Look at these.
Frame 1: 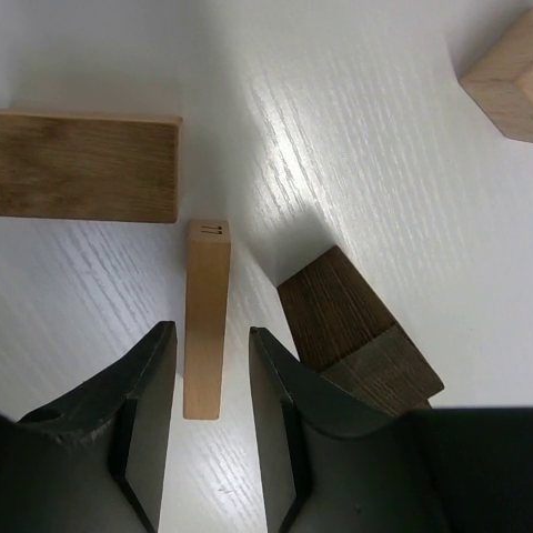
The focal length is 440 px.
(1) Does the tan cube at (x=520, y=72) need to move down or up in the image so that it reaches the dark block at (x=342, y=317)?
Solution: down
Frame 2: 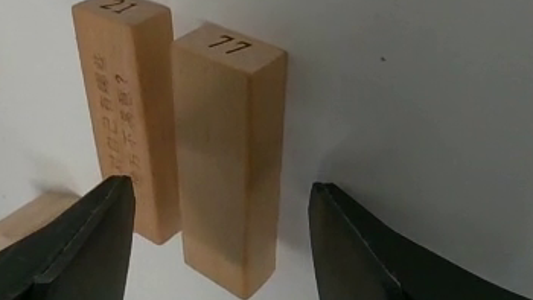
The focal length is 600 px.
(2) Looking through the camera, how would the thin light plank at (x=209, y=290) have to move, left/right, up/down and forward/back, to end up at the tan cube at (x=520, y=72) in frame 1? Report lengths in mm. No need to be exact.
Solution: right: 87, then up: 62, then back: 27
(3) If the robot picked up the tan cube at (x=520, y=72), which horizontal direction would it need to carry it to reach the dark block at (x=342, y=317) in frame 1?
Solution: left
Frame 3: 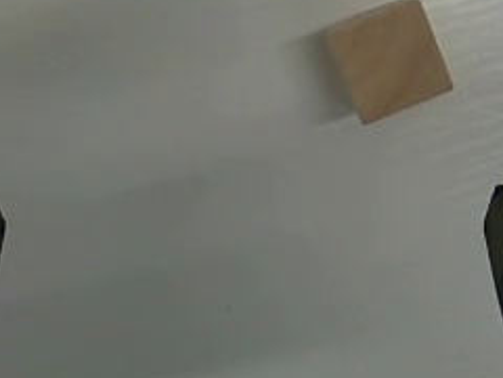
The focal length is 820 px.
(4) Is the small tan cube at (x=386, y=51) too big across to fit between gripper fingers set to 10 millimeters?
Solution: Yes.
